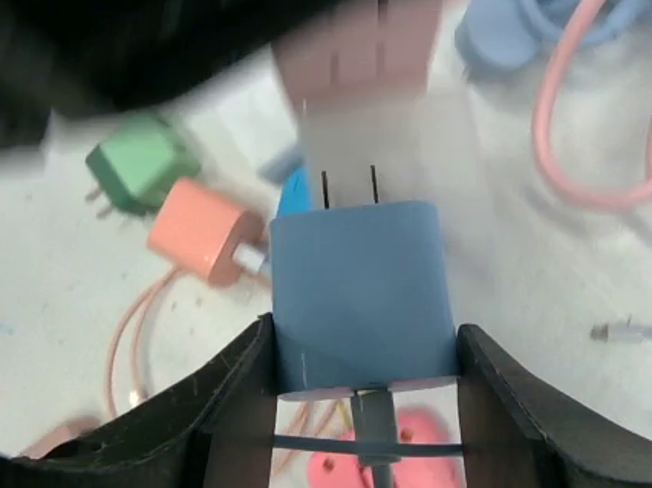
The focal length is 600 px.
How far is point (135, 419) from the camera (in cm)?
8.7
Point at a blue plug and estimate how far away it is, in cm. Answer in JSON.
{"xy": [510, 22], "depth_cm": 25.8}
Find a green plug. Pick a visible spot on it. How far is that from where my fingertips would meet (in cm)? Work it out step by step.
Where the fingertips would meet: pixel (369, 337), depth ≈ 14.9 cm
Green plug: pixel (136, 164), depth ≈ 30.9 cm
Ahead = object depth - fingertip depth = 30.9 - 14.9 = 16.0 cm
Right of the fingertips ≈ -12.1 cm
Down from the fingertips ≈ -7.0 cm
Distance = sqrt(ahead^2 + right^2 + down^2) = sqrt(16.0^2 + (-12.1)^2 + (-7.0)^2) = 21.2 cm
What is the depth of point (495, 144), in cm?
28.7
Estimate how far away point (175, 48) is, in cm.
10.4
